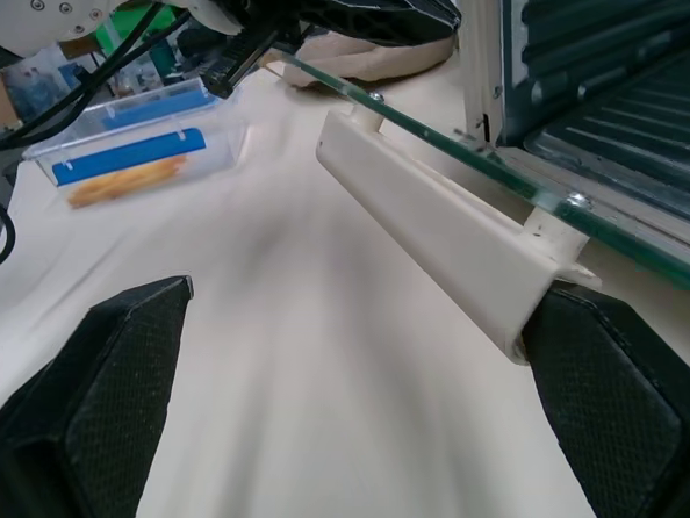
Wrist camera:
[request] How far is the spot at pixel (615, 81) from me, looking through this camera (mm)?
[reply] 299 millimeters
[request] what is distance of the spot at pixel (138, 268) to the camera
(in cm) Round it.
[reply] 34 centimeters
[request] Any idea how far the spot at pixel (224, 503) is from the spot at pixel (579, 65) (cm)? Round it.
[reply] 31 centimeters
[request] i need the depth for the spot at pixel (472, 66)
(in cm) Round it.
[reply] 27 centimeters
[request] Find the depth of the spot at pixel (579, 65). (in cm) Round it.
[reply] 28 centimeters
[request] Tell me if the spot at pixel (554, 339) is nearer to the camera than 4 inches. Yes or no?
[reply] yes
